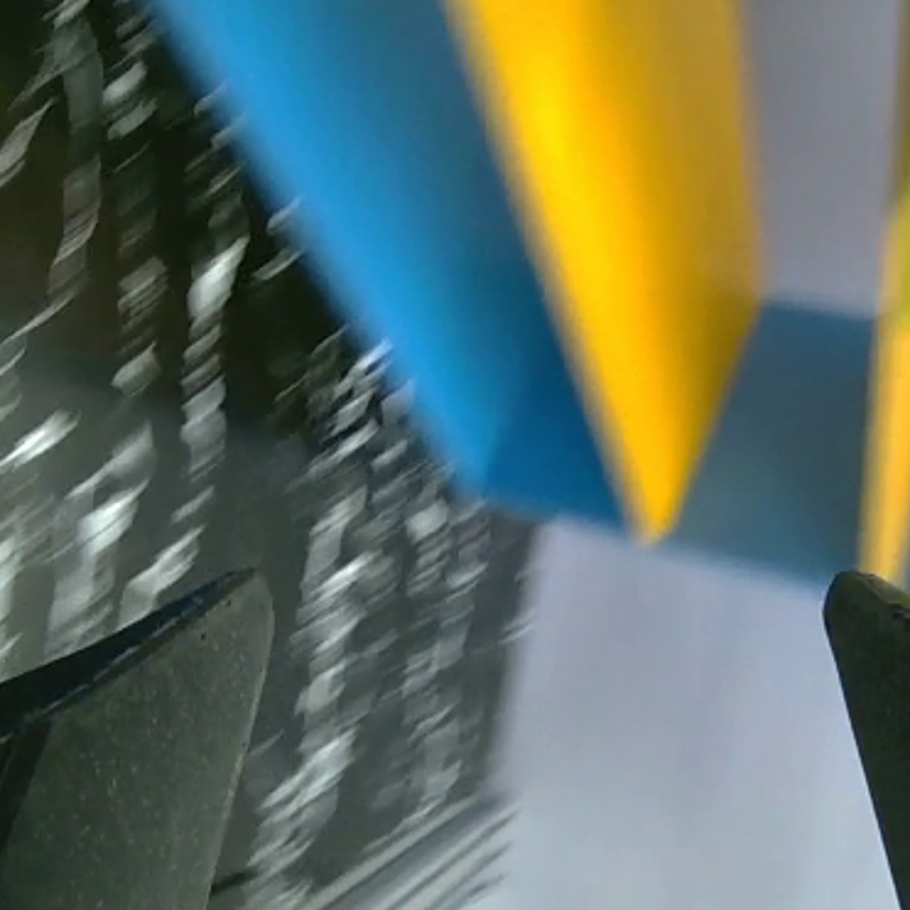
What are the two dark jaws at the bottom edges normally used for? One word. Gripping
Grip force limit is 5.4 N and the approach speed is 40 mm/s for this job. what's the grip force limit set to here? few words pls 5.4 N
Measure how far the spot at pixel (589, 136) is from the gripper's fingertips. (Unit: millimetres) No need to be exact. 261
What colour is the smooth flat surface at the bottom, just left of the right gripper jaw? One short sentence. It's a pale greyish lavender.
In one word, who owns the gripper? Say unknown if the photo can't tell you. Unknown
